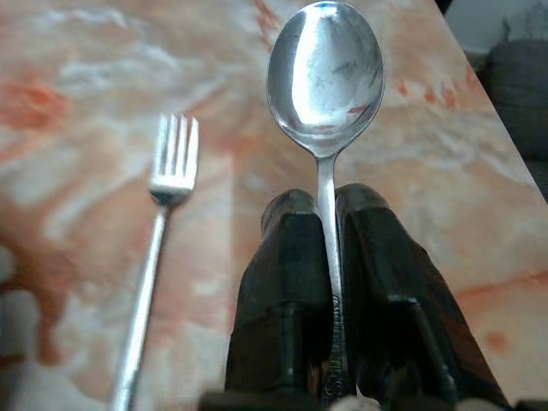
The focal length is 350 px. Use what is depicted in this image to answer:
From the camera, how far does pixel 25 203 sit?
0.584 ft

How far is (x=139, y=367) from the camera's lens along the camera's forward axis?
146mm

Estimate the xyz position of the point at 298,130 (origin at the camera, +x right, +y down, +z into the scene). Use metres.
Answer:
(0.008, -0.026, 0.120)

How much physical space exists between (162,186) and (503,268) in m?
0.203

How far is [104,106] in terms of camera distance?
0.732 ft

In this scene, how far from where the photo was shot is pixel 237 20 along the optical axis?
29.9cm

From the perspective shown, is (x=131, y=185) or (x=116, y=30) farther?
(x=116, y=30)

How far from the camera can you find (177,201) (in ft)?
0.625

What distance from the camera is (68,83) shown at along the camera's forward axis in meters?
0.229

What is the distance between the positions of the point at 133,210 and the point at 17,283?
6.0 cm

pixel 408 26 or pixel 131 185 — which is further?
pixel 408 26

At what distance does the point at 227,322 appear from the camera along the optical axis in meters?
0.161

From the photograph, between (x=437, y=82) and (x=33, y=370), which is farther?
(x=437, y=82)

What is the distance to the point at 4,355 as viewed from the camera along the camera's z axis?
141 millimetres

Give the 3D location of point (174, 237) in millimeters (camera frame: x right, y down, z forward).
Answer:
(-52, 16, 180)

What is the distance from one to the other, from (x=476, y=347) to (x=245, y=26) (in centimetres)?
30.4

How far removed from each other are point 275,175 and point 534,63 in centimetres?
93.5
